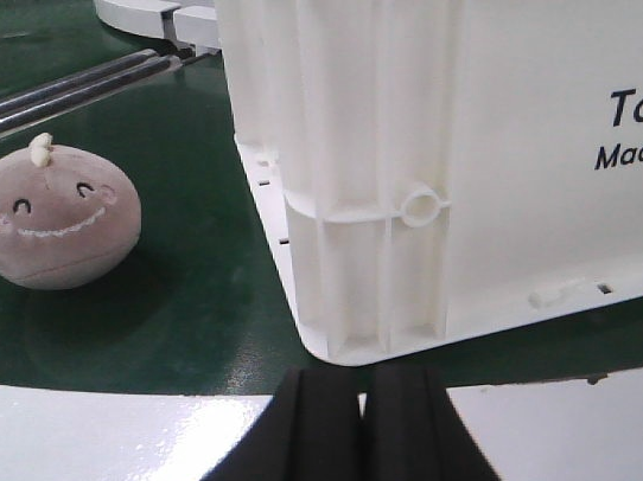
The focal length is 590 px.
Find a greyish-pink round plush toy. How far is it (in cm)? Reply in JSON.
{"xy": [69, 207], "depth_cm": 29.9}
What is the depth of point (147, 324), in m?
0.32
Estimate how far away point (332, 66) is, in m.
0.20
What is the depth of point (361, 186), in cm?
23.1
